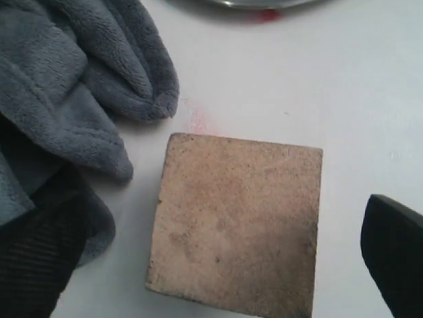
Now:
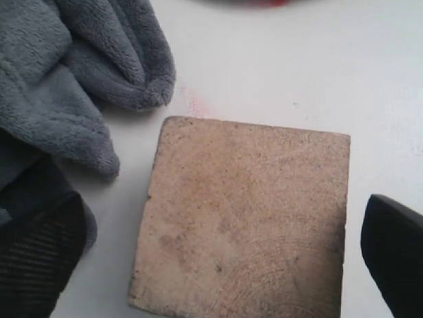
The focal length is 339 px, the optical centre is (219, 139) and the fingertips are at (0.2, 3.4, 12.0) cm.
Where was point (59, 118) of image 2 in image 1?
[81, 133]
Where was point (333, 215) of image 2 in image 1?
[308, 216]
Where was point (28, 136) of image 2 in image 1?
[57, 149]
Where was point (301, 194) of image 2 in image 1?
[282, 198]
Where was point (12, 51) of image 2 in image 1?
[40, 78]
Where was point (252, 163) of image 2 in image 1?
[243, 172]
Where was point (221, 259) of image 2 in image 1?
[219, 251]
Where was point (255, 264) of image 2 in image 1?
[246, 256]
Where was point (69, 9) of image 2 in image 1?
[84, 34]
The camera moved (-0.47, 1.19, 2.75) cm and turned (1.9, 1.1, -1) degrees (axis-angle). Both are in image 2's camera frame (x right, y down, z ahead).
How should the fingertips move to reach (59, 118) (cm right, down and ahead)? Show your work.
In image 1: (81, 133)
Lens distortion: small
Corrected for the turn = (81, 133) rotated by (-1.9, -1.1, 1) degrees = (73, 142)
Parallax in y = 142 - 118 = 24 px
Pixels from centre = 142 - 139 = 3 px
Depth = (focal length * move down - pixels from centre * move ahead) / parallax = (339 * 1.19 - 3 * 2.75) / 24 = (403.41 - 8.25) / 24 = 395.16 / 24 = 16.5 cm
Right of the camera = (x - centre x) * depth / focal length = (59 - 219) * 16.5 / 339 = -7.8 cm
Down from the camera = (y - centre y) * depth / focal length = (118 - 139) * 16.5 / 339 = -1.0 cm
From the fingertips = (right, down, depth) - fingertips = (-7.8, -1.0, 16.5) - (0.2, 3.4, 12.0) = (-8.0, -4.4, 4.5) cm
Between the fingers? no
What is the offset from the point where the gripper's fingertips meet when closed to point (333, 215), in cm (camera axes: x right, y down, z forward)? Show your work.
In image 1: (308, 216)
Lens distortion: small
Corrected for the turn = (308, 216) rotated by (-1.9, -1.1, 1) degrees = (300, 229)
Parallax in x = 300 - 333 = -33 px
Pixels from centre = 300 - 219 = 81 px
Depth = (focal length * move right - pixels from centre * move ahead) / parallax = (339 * (-0.47) - 81 * 2.75) / (-33) = (-159.33 - 222.75) / (-33) = -382.08 / (-33) = 11.6 cm
Right of the camera = (x - centre x) * depth / focal length = (333 - 219) * 11.6 / 339 = 3.9 cm
Down from the camera = (y - centre y) * depth / focal length = (215 - 139) * 11.6 / 339 = 2.6 cm
From the fingertips = (right, down, depth) - fingertips = (3.9, 2.6, 11.6) - (0.2, 3.4, 12.0) = (3.7, -0.8, -0.4) cm
Between the fingers? maybe
